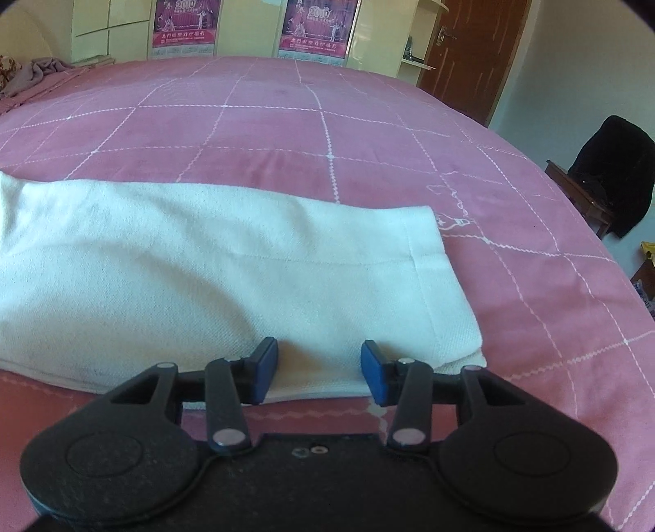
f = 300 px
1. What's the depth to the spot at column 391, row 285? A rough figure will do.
6 inches.
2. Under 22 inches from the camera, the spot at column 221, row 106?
Yes.
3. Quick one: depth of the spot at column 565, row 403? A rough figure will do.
6 inches.
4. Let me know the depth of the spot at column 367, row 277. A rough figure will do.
7 inches.
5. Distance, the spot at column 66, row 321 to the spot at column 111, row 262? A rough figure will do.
2 inches.
